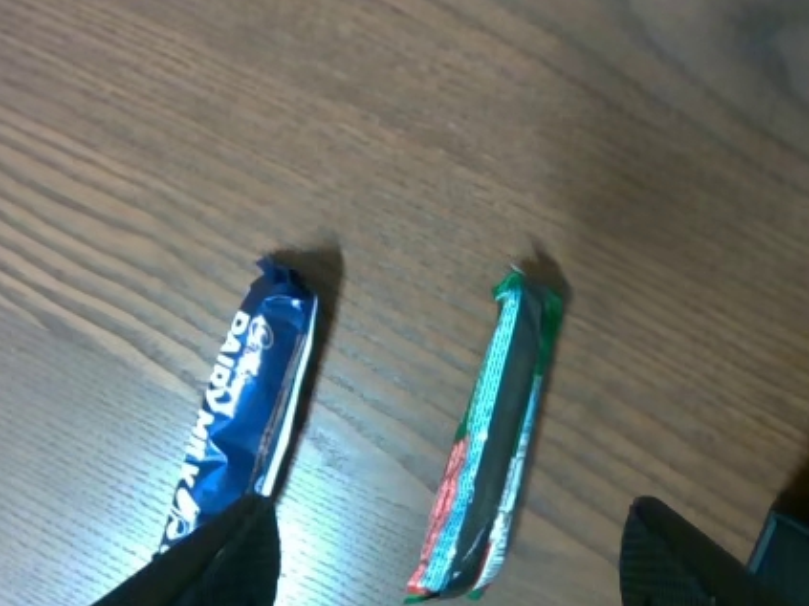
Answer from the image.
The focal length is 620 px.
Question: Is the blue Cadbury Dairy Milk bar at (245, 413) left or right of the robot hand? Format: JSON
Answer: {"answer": "left"}

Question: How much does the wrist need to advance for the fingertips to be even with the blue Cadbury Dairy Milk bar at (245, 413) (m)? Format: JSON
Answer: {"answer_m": 0.13}

